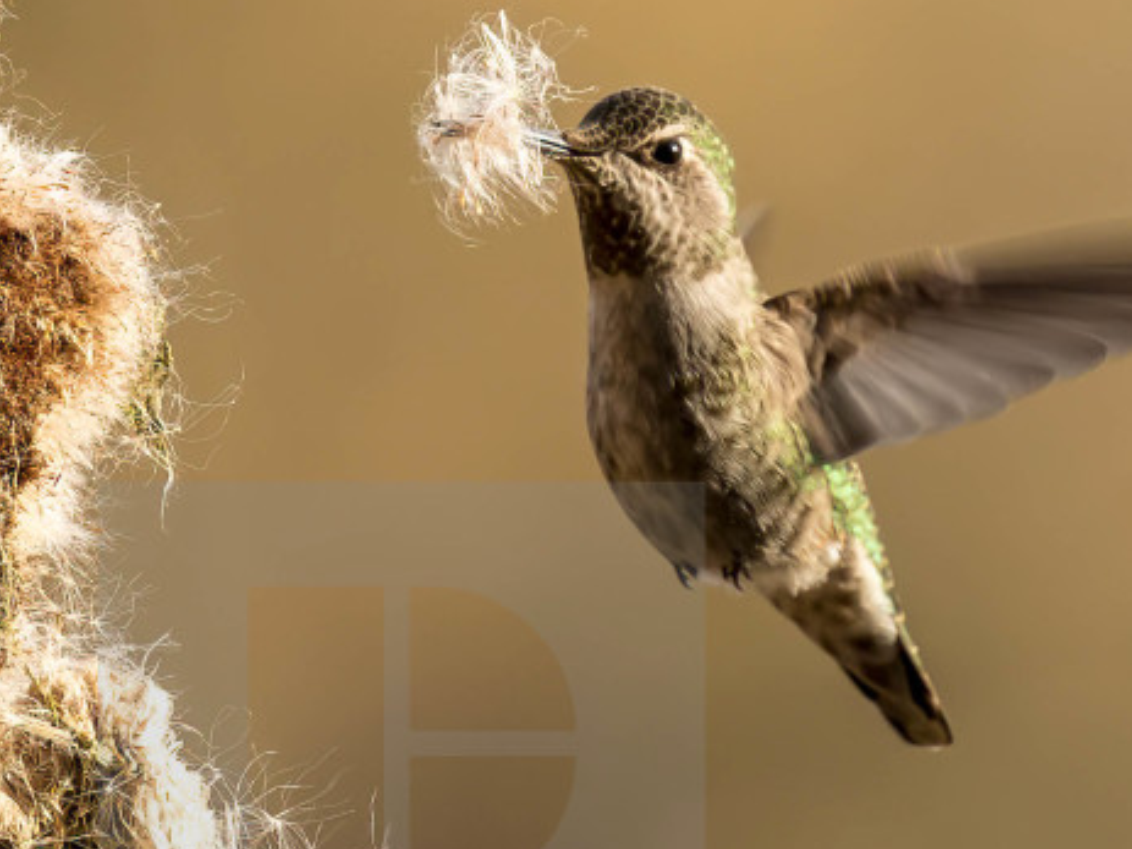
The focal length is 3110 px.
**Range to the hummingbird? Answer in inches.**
15.2

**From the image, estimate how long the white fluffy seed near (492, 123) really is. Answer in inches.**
0.9

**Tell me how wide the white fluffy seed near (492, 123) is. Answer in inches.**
0.6

